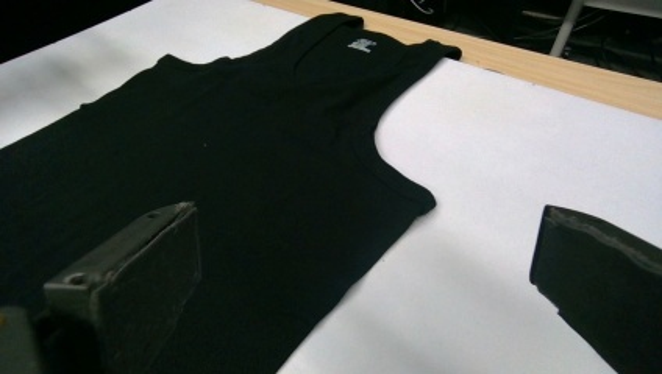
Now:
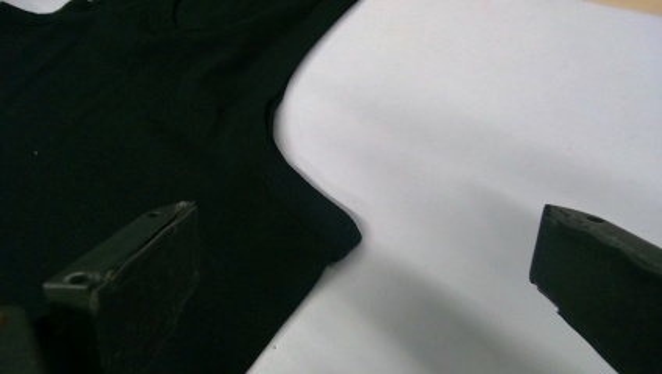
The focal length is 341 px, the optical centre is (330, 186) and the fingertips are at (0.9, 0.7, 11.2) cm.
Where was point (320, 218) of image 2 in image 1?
[410, 191]
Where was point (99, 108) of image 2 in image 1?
[247, 123]
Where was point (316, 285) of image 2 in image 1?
[408, 229]
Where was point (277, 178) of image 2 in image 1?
[379, 168]
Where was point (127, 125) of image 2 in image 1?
[269, 134]
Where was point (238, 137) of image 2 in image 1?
[351, 145]
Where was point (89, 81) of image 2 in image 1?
[238, 107]
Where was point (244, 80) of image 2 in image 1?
[352, 114]
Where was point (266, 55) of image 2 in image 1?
[365, 101]
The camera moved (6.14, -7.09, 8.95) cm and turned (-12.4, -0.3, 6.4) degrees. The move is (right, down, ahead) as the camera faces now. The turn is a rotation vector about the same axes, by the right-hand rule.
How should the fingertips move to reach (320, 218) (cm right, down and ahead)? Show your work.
In image 1: (410, 191)
Lens distortion: small
Without the rotation = (410, 191) rotated by (12.4, 0.3, -6.4) degrees = (410, 107)
Parallax in y = 107 - 218 = -111 px
Pixels from centre = 107 - 186 = -79 px
Depth = (focal length * move down - pixels from centre * move ahead) / parallax = (341 * (-7.09) - (-79) * 8.95) / (-111) = (-2417.69 - (-707.05)) / (-111) = -1710.64 / (-111) = 15.4 cm
Right of the camera = (x - centre x) * depth / focal length = (320 - 330) * 15.4 / 341 = -0.5 cm
Down from the camera = (y - centre y) * depth / focal length = (218 - 186) * 15.4 / 341 = 1.4 cm
Offset = (right, down, depth) - fingertips = (-0.5, 1.4, 15.4) - (0.9, 0.7, 11.2) = (-1.4, 0.7, 4.2) cm
If I closed now, would that point be between the fingertips? no
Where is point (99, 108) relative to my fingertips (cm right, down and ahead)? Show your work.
In image 1: (247, 123)
Lens distortion: small
Without the rotation = (247, 123) rotated by (12.4, 0.3, -6.4) degrees = (232, 53)
Parallax in x = 232 - 99 = 133 px
Pixels from centre = 232 - 330 = -98 px
Depth = (focal length * move right - pixels from centre * move ahead) / parallax = (341 * 6.14 - (-98) * 8.95) / 133 = (2093.74 - (-877.1)) / 133 = 2970.84 / 133 = 22.3 cm
Right of the camera ~ -15.3 cm
Down from the camera ~ -5.2 cm
Offset = (right, down, depth) - fingertips = (-15.3, -5.2, 22.3) - (0.9, 0.7, 11.2) = (-16.2, -5.9, 11.1) cm
If I closed now, would that point be between the fingertips? no
